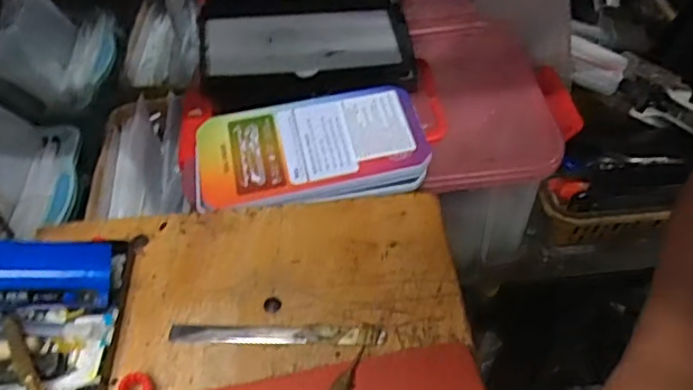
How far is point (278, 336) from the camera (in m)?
0.368
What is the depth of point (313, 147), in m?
0.482
